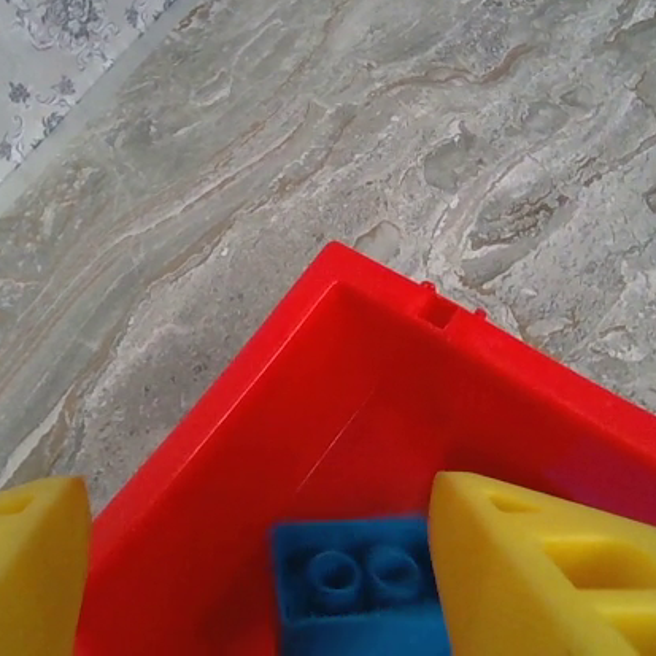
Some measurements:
the small blue plastic brick position wrt fingertips (inches; count right and down and forward as positive): [+1.0, +2.7, +1.7]
sideways offset of the red tray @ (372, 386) from fingertips (inches; positive means right): +1.5
